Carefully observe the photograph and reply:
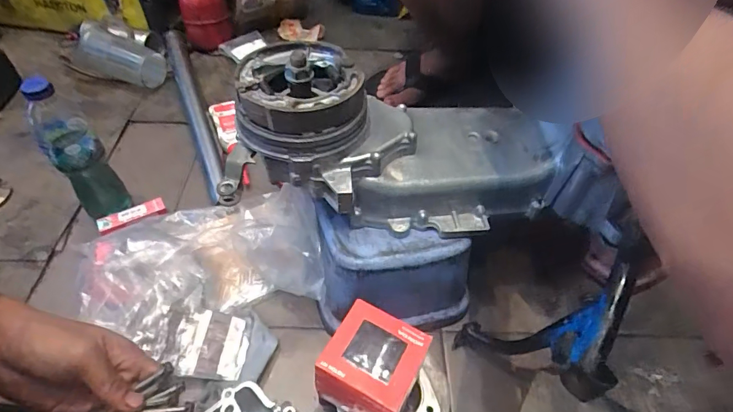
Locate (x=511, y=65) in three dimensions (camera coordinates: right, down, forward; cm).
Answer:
(25.3, -24.4, 75.2)

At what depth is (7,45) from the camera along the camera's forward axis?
1020mm

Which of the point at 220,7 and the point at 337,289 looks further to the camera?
the point at 220,7

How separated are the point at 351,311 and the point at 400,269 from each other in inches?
3.43

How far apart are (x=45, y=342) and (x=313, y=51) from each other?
0.36 meters

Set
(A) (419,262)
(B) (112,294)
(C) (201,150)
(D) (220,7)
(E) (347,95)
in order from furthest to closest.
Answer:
(D) (220,7)
(C) (201,150)
(B) (112,294)
(A) (419,262)
(E) (347,95)

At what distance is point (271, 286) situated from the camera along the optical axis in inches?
23.00

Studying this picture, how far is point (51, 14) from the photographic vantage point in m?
1.01

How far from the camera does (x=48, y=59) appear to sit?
1008 millimetres

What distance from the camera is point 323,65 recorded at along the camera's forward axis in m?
0.47

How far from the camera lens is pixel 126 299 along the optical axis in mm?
538

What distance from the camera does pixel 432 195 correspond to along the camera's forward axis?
47.0 centimetres

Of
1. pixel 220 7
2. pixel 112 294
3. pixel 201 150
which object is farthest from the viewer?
pixel 220 7

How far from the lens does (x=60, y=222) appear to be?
673mm

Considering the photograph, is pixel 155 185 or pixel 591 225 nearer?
pixel 591 225

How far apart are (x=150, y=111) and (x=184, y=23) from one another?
0.852 ft

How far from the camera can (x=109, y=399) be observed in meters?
0.34

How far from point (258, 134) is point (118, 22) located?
765mm

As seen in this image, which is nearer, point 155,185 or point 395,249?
point 395,249

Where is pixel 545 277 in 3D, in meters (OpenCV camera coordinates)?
(0.217, 0.086, 0.522)

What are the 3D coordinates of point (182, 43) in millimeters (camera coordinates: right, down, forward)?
(-423, -375, 994)

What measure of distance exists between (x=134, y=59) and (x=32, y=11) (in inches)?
15.32

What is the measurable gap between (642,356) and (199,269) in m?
0.57
